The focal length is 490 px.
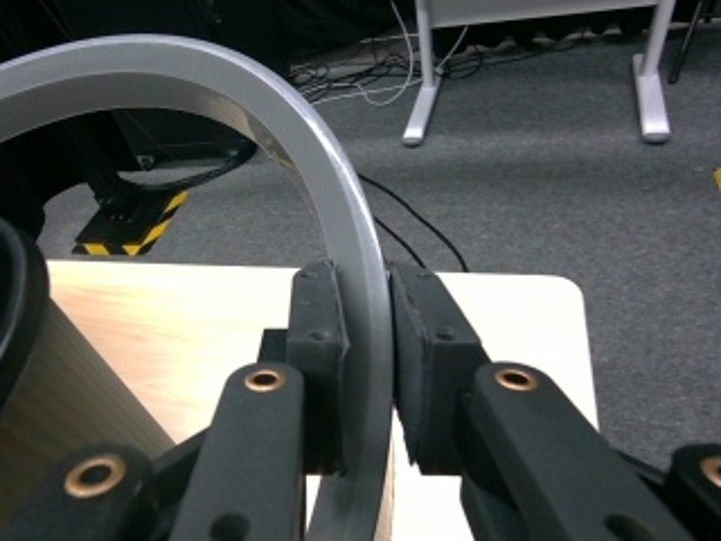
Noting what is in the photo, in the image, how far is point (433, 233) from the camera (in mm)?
1471

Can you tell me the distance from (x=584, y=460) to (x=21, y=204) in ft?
6.330

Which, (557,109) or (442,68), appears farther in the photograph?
(442,68)

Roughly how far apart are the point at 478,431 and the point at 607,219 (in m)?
1.481

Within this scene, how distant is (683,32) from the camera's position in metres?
1.886

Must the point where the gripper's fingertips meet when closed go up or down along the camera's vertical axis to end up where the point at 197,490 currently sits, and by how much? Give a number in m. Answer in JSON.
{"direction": "down", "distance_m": 0.017}

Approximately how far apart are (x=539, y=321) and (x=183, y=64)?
405mm

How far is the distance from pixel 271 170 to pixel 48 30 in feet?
2.700

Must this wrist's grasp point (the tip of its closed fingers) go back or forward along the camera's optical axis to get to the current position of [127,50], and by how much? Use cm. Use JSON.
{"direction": "forward", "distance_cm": 4.6}

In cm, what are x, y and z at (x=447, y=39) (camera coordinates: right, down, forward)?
(34.7, -93.5, 200.7)

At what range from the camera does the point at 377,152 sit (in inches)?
70.45

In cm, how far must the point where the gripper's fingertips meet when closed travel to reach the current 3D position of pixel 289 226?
152.1

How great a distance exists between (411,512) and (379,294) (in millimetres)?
331

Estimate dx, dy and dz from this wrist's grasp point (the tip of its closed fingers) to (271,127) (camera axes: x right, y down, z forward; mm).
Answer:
(-24, -47, 24)

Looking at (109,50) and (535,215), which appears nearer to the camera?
(109,50)

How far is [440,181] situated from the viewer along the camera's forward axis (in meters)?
1.621

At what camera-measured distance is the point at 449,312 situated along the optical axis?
87 millimetres

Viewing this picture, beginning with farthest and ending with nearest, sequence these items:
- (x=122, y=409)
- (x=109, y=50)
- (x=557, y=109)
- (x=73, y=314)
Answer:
(x=557, y=109), (x=73, y=314), (x=122, y=409), (x=109, y=50)

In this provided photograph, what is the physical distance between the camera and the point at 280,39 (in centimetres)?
213.4

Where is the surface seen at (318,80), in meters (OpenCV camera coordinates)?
(-0.193, -0.869, 2.220)

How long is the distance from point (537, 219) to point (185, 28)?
47.85 inches

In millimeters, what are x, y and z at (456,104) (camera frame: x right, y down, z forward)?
(362, -634, 1904)

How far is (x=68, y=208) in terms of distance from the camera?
1.894 meters

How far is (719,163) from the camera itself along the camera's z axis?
1460 mm

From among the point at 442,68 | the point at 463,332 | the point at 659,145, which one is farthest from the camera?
the point at 442,68

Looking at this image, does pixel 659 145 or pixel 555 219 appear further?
pixel 659 145

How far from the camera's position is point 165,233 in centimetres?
170.1
